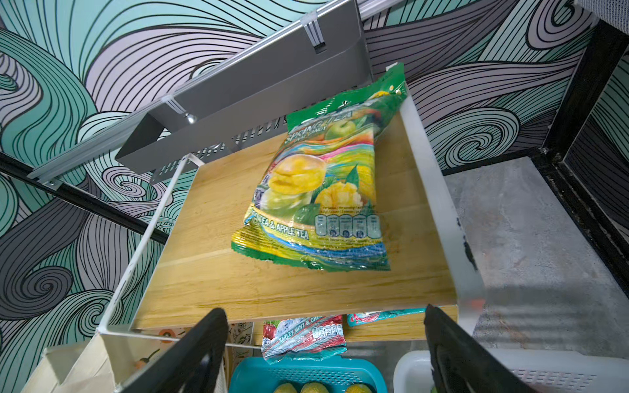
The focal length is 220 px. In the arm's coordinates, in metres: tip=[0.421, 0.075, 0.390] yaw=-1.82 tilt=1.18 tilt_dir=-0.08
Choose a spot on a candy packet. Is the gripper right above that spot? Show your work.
Candy packet: at (311, 337)
Spot straight below the gripper: (400, 362)
Error right in the picture ≈ -0.094 m
Error up in the picture ≈ 0.024 m
Picture right, in the arm's axes = (cos(yaw), sin(yaw)) = (cos(-1.82), sin(-1.82)) = (-0.247, -0.969)
Picture up, in the arm's axes = (-sin(yaw), cos(yaw)) = (0.969, -0.247)
Move = error right × picture right + error up × picture up = -0.094 × (-0.247, -0.969) + 0.024 × (0.969, -0.247) = (0.046, 0.085) m
Goal = tip + move = (0.421, 0.075) + (0.046, 0.085) = (0.467, 0.160) m
Distance to move = √(0.046² + 0.085²) = 0.097 m
Lined up (within 0.02 m)? 0.097 ≥ 0.02, so no
